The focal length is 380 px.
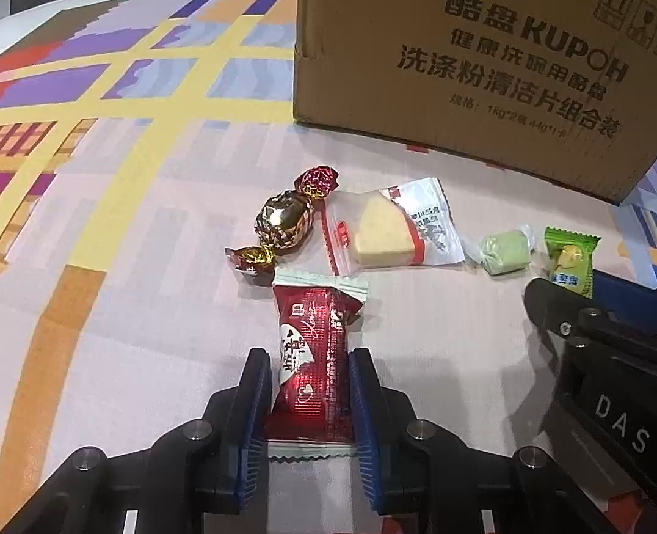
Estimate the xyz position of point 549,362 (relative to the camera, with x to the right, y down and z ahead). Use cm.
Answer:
(9.5, 4.1, 13.8)

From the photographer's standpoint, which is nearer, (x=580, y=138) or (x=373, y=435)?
(x=373, y=435)

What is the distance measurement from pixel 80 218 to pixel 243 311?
10.2cm

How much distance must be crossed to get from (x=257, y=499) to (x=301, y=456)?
2.1 cm

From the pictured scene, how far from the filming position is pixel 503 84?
0.158 meters

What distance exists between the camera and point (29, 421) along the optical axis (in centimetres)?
10.3

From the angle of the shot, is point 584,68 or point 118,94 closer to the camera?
point 584,68

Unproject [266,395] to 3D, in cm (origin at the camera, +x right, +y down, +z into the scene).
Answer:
(-1.8, 3.8, 10.5)

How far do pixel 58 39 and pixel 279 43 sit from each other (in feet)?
1.002

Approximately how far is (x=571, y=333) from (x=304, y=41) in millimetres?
169

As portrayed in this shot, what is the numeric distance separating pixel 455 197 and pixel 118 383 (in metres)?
0.176

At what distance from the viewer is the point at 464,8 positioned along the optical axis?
130 mm

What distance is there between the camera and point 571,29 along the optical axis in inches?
4.77

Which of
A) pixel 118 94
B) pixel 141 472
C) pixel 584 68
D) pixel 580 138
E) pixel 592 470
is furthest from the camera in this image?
pixel 118 94

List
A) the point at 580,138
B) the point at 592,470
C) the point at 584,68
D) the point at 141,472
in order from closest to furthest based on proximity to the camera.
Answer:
the point at 141,472 < the point at 592,470 < the point at 584,68 < the point at 580,138

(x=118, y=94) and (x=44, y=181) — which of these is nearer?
(x=44, y=181)

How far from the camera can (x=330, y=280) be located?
0.133 meters

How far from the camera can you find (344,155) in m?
0.195

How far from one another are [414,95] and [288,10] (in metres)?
0.262

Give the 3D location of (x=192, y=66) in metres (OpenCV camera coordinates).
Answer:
(-0.103, -0.155, 0.247)

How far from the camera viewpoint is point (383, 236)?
0.154 m

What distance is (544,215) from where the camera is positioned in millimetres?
187

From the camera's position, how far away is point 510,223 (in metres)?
0.179
